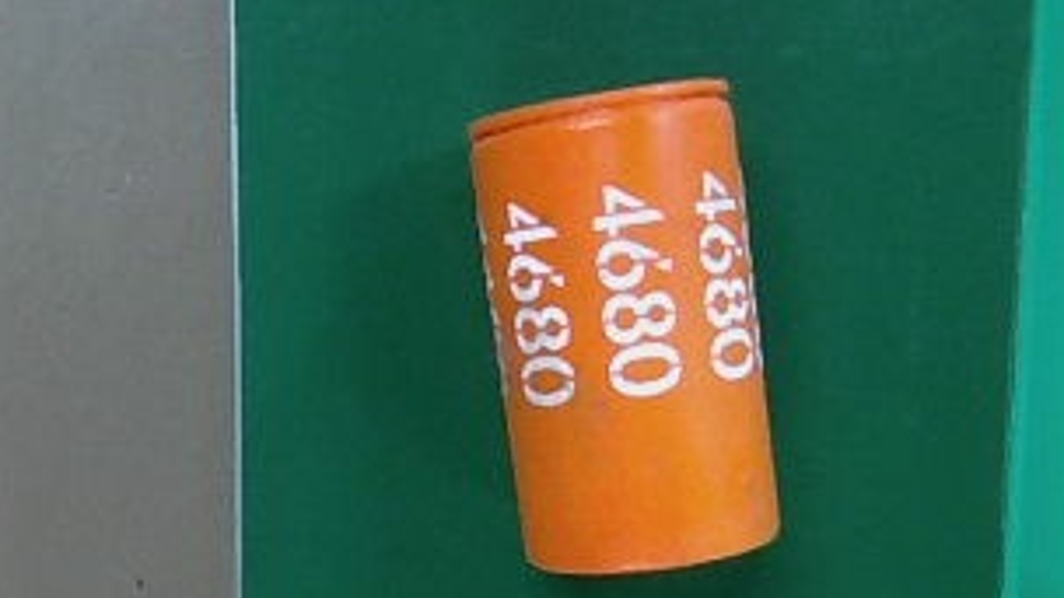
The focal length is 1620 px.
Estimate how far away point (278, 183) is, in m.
0.299
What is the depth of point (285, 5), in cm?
29.5
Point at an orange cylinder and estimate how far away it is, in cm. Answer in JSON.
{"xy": [617, 253], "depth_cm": 27.4}
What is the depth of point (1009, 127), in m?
0.295
